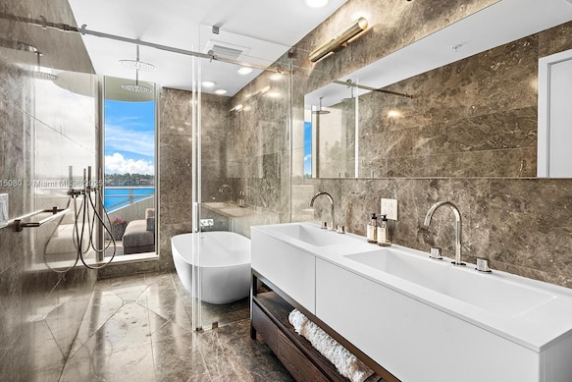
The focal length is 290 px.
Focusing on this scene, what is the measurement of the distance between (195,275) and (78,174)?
1286 millimetres

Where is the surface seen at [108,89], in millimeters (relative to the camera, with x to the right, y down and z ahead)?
(-2348, -1341, 3919)

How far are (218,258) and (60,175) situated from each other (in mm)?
1357

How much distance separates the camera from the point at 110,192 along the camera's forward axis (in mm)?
4068

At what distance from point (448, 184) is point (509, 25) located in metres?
0.70

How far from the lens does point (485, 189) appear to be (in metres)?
1.27

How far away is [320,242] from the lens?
2.25 meters

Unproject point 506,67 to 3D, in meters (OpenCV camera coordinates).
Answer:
(0.90, -0.50, 1.17)

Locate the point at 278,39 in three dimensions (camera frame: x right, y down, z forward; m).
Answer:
(-0.07, -1.40, 2.70)

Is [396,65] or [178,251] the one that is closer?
[396,65]

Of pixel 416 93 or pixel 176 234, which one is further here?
pixel 176 234

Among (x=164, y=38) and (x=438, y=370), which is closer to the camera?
(x=438, y=370)

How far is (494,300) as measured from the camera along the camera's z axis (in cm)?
116

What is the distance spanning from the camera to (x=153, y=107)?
4.15m

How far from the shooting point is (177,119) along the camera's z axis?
163 inches

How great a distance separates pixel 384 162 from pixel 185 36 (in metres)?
2.13

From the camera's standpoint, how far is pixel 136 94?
4.03m

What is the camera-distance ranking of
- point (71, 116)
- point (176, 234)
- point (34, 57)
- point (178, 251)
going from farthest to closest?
point (176, 234), point (178, 251), point (71, 116), point (34, 57)

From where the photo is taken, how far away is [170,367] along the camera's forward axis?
205 centimetres

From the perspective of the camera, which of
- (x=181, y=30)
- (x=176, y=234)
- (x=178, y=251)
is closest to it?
(x=181, y=30)

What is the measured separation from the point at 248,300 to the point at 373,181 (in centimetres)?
185

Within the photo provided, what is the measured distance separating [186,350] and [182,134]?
2.87 meters

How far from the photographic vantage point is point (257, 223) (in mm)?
2871
